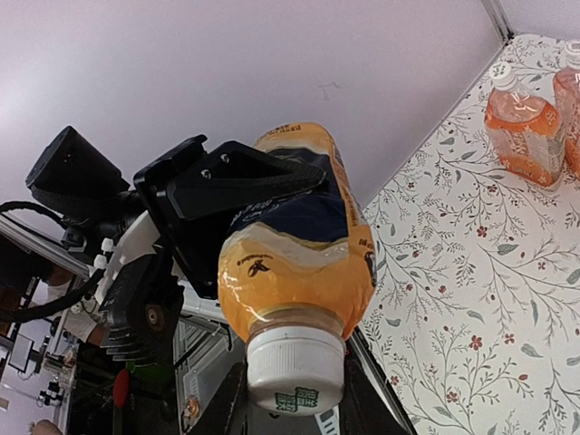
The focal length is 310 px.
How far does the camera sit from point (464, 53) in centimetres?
55.3

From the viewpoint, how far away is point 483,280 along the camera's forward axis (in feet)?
1.192

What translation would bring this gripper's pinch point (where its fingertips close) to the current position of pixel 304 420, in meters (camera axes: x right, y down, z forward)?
(0.022, 0.295, 0.354)

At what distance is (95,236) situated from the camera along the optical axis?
234 millimetres

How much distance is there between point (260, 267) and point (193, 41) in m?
0.466

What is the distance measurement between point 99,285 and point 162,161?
0.080 m

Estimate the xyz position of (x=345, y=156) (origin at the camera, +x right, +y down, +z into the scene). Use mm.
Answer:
(109, -119, 605)

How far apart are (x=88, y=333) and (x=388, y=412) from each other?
4.887 feet

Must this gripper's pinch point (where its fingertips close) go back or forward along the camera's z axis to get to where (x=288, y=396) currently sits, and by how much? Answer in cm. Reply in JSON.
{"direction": "back", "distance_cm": 1.7}

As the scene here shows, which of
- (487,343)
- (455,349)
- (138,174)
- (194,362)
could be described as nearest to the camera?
(138,174)

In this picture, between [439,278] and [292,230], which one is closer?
[292,230]

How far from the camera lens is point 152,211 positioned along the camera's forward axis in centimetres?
17.2

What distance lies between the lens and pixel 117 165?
0.486 metres

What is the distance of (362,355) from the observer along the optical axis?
44.8cm

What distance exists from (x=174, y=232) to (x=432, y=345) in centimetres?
37.2

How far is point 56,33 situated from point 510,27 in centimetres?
93.3

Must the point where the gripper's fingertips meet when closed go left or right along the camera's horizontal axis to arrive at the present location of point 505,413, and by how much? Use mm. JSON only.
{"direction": "right", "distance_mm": 251}

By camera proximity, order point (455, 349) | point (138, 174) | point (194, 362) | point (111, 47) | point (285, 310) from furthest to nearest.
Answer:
point (194, 362)
point (111, 47)
point (455, 349)
point (138, 174)
point (285, 310)

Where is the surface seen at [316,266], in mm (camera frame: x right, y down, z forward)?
(8, 16, 99)

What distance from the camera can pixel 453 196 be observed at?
46.6 centimetres

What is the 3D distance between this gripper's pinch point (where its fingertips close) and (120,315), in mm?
74

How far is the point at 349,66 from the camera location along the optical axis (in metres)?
0.516

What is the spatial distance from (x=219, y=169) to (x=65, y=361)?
137.96 inches

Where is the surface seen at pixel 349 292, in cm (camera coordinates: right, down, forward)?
(1.9, 2.5, 9.7)

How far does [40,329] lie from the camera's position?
2.311 meters

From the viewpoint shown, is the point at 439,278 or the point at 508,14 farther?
the point at 508,14
